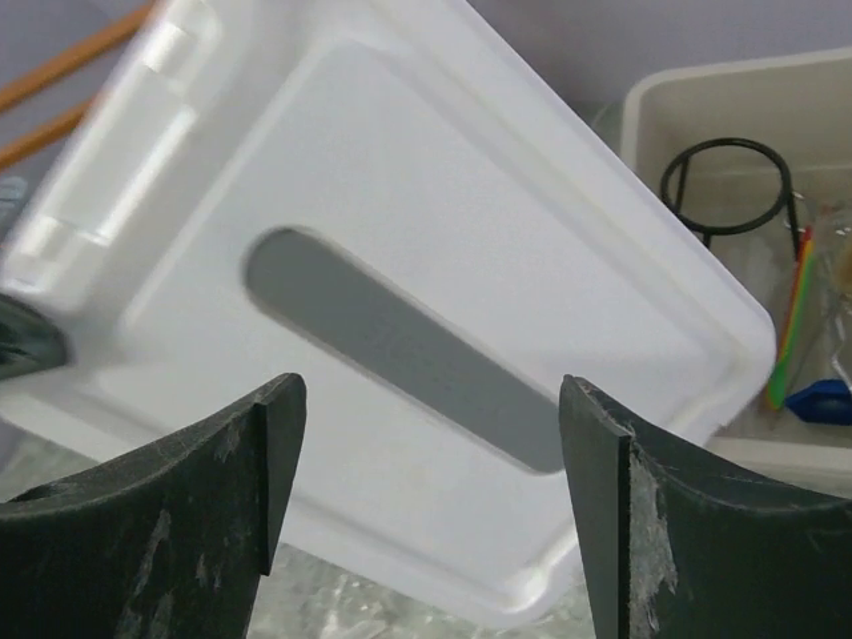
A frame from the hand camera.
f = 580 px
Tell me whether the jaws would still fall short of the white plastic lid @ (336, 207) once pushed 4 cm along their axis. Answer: yes
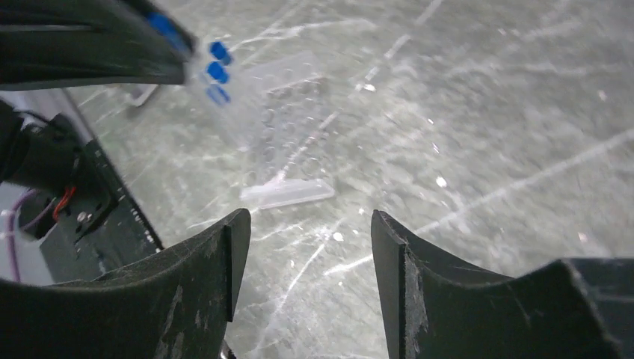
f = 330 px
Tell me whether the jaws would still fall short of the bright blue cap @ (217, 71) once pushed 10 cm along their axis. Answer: yes
